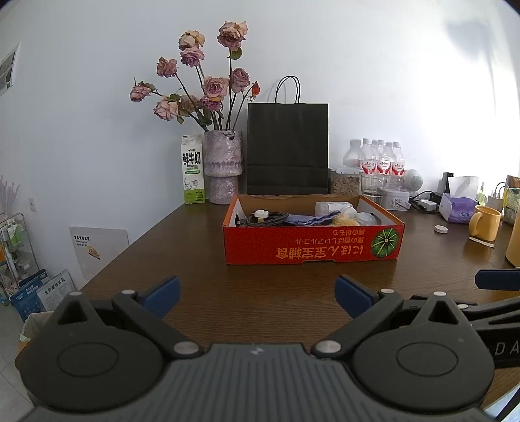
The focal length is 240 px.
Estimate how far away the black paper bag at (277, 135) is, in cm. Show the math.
Real span ≈ 24.5 cm
Edge pixels: (247, 135), (328, 135)
Span in pixels = 328 − 247 = 81 px
Depth = focal length × real span / span in pixels = 240 × 24.5 / 81 = 72.6 cm
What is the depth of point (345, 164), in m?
0.815
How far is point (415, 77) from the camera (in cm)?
67.6
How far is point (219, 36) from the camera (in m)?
0.462
